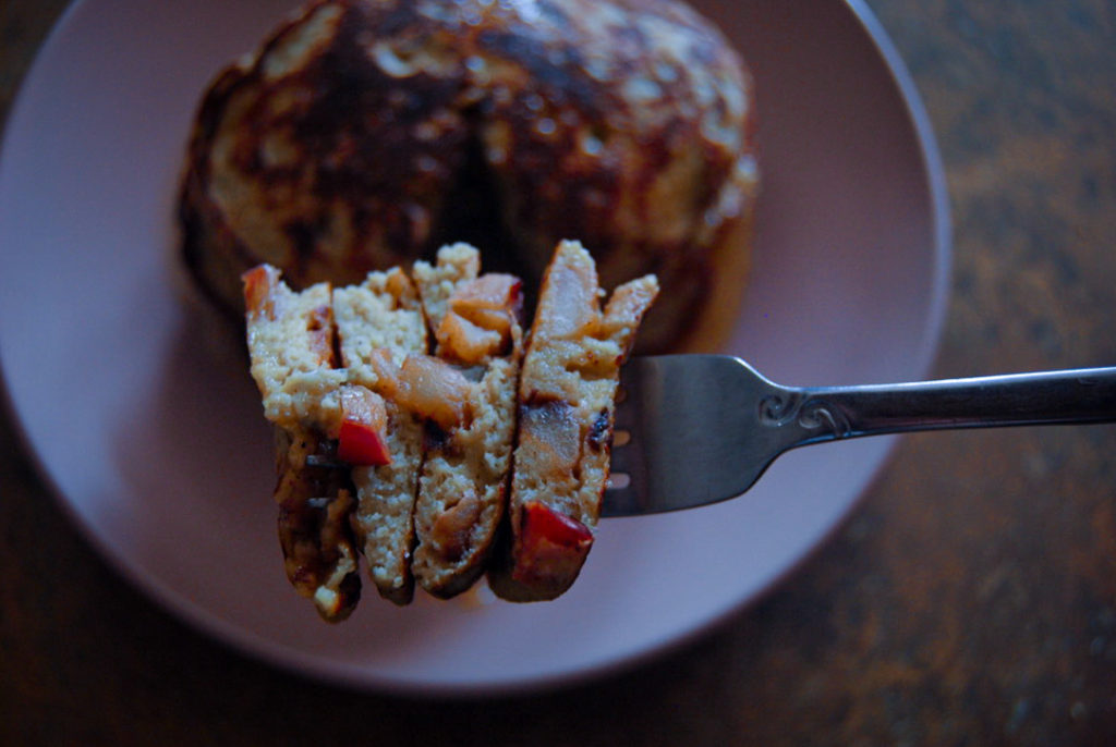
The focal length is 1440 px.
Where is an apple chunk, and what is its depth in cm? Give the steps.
Pixel: (549, 546)
Edges: (542, 584), (556, 511)
Apparent size = √((556 - 542)² + (584 - 511)²) = 74 px
Real size ≈ 1.2 cm
Distance = focal length · real size / apparent size = 1440 · 1.2 / 74 = 23.4 cm
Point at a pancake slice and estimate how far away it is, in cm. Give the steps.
Pixel: (566, 425)
Edges: (532, 599), (586, 250)
Apparent size = √((586 - 532)² + (599 - 250)²) = 353 px
Real size ≈ 5.8 cm
Distance = focal length · real size / apparent size = 1440 · 5.8 / 353 = 23.7 cm
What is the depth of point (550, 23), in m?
0.32
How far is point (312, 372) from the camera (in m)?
0.24
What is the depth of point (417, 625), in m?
0.31
